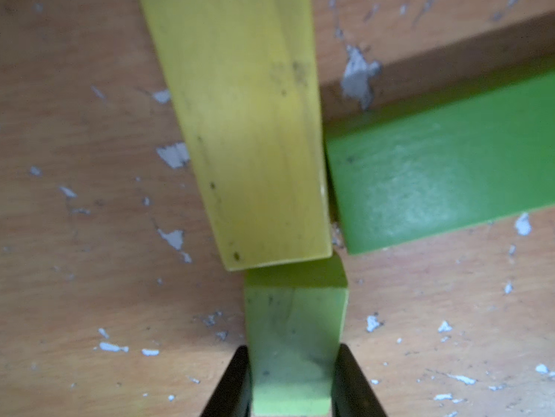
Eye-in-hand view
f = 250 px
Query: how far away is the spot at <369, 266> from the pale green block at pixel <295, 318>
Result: approximately 29 mm
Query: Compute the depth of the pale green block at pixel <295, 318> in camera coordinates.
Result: approximately 73 mm
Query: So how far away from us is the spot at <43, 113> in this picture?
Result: approximately 63 mm
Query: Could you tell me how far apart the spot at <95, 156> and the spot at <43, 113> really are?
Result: approximately 13 mm
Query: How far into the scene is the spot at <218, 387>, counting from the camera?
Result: approximately 72 mm
